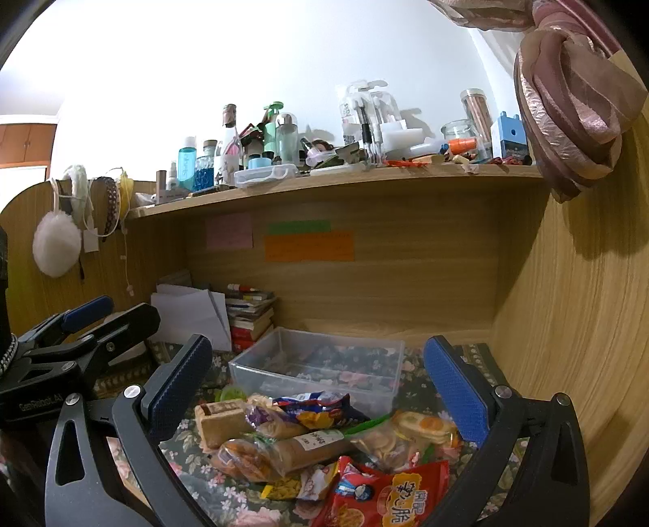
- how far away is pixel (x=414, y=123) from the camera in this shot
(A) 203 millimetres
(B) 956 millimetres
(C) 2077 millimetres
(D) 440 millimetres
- (D)
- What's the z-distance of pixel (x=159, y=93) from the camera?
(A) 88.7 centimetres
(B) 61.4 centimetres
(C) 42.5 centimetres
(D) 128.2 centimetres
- (B)
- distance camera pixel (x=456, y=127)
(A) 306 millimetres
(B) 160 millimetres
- (A)
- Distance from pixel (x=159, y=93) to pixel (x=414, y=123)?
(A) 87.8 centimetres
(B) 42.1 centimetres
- (A)
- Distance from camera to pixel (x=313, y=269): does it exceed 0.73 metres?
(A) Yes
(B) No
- (B)
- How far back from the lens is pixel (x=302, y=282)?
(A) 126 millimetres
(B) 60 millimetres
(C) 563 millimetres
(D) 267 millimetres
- (C)
